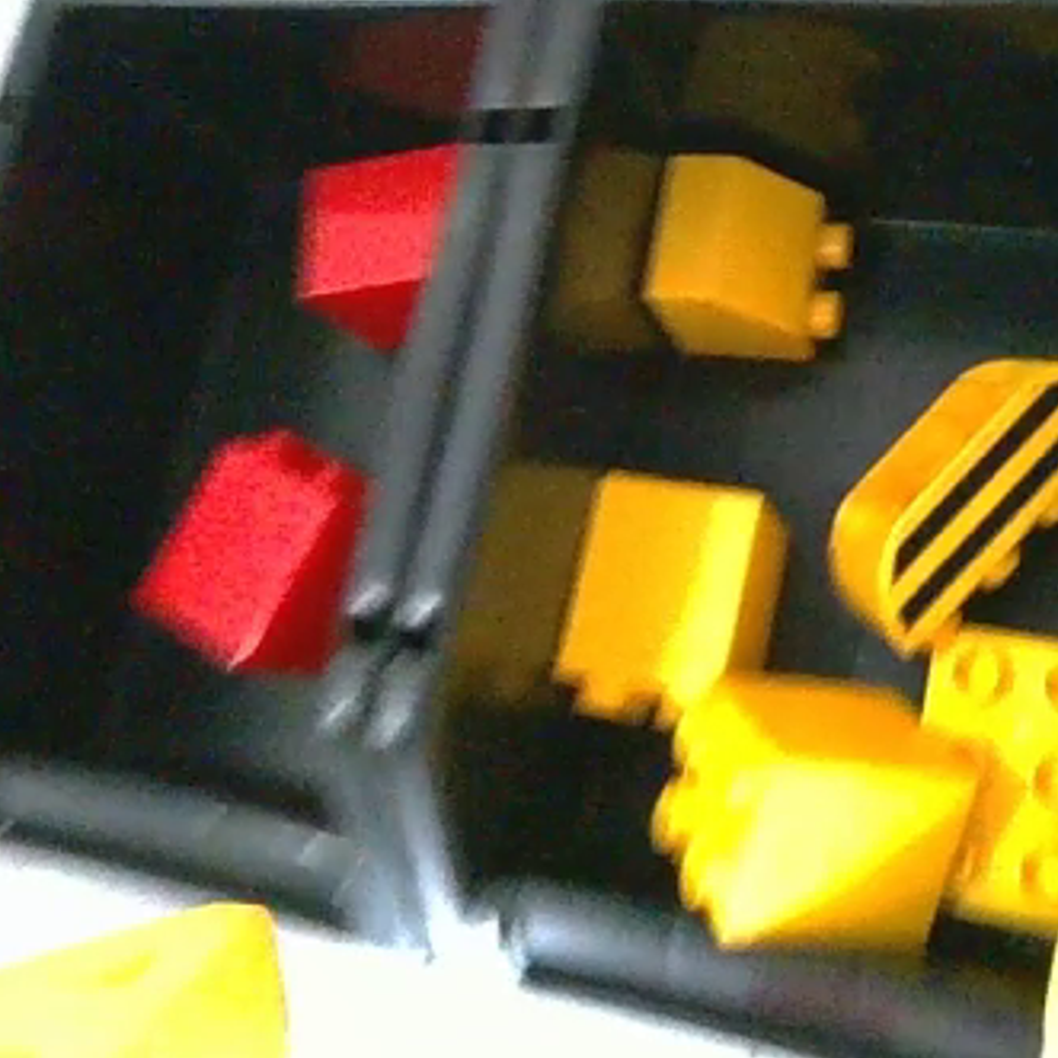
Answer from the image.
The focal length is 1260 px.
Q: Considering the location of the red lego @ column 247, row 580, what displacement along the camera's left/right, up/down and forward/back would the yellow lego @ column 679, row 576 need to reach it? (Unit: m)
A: 0.087 metres to the left, then 0.002 metres down, then 0.024 metres forward.
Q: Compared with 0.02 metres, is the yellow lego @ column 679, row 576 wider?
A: Yes.
